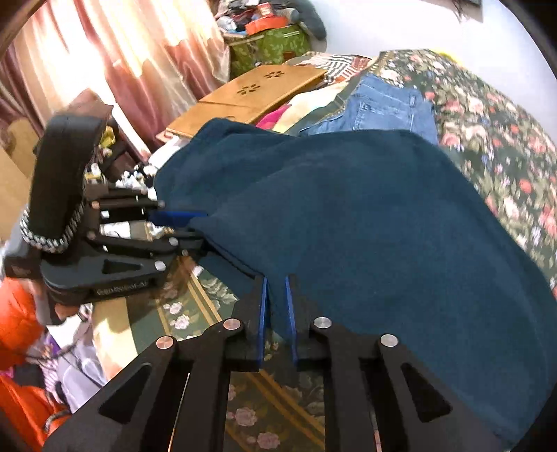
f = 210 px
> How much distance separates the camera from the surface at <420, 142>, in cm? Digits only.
19.0
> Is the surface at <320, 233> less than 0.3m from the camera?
yep
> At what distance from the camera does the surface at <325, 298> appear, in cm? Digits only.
12.2
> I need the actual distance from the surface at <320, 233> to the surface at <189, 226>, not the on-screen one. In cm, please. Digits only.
11.4
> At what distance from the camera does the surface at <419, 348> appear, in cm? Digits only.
9.2
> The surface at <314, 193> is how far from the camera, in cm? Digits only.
17.0
